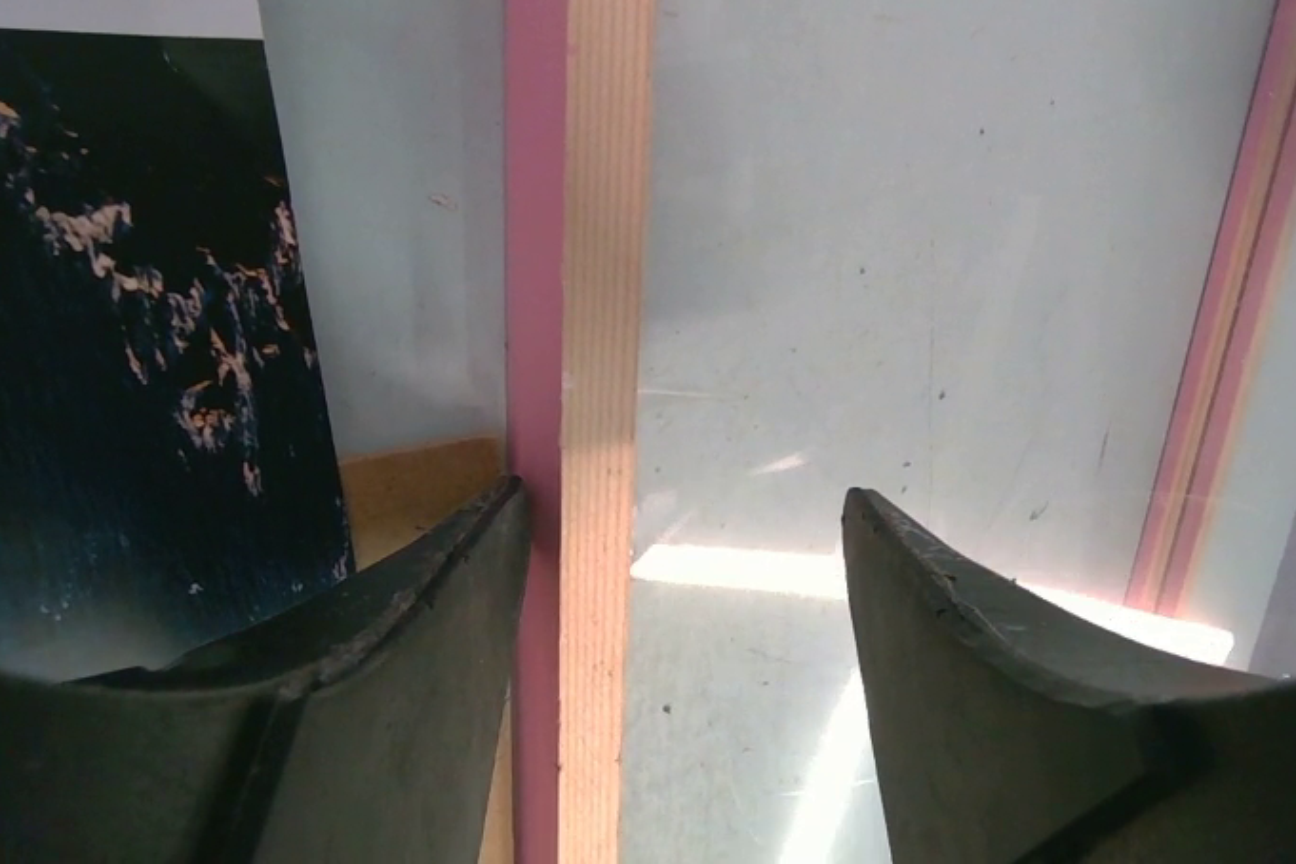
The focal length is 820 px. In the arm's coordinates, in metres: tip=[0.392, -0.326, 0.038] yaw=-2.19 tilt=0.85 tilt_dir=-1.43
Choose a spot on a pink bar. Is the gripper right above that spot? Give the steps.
Pink bar: at (545, 255)
Spot straight below the gripper: (610, 463)
Offset right in the image ≈ -0.020 m
Offset up in the image ≈ 0.046 m
Image right, in the arm's axes = (cos(yaw), sin(yaw)) = (cos(-2.19), sin(-2.19)) = (-0.580, -0.814)
Image up, in the arm's axes = (-sin(yaw), cos(yaw)) = (0.814, -0.580)
Move = offset right · image right + offset up · image up = -0.020 · (-0.580, -0.814) + 0.046 · (0.814, -0.580) = (0.049, -0.010) m
Target = tip + move = (0.392, -0.326) + (0.049, -0.010) = (0.441, -0.336) m
Distance to move = √(0.049² + (-0.010)²) = 0.050 m
Lined up (within 0.02 m)? 0.050 ≥ 0.02, so no
